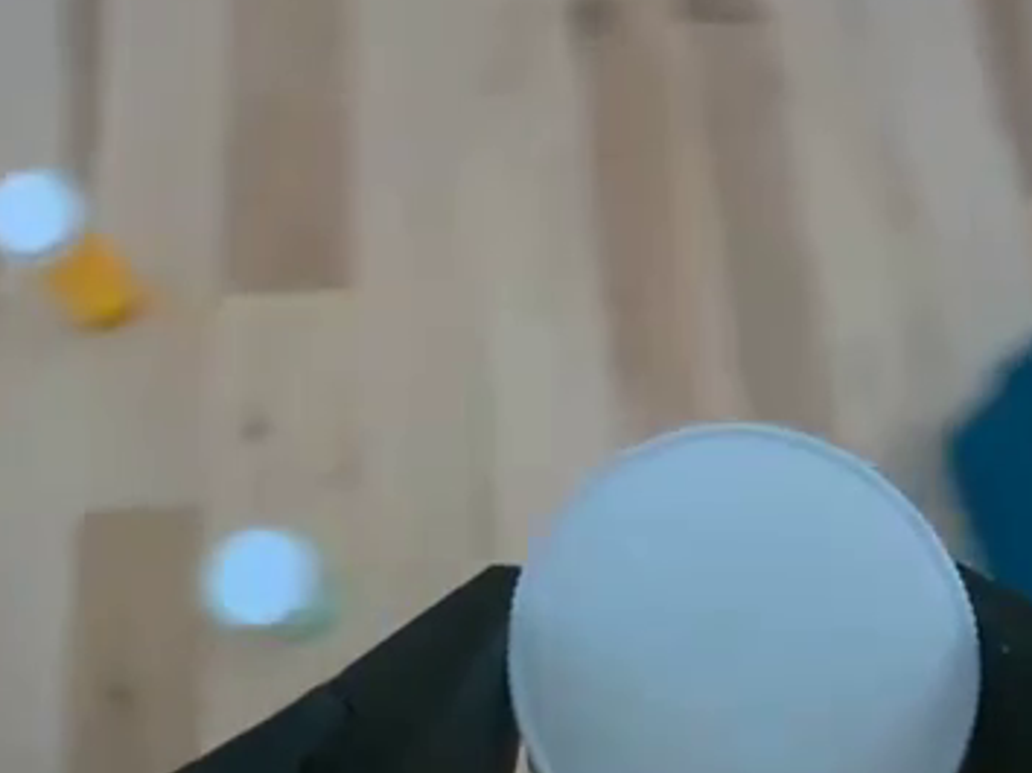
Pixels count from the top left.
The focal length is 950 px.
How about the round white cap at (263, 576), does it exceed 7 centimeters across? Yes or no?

No.

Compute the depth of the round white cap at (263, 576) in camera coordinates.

It's 24.6 centimeters away.

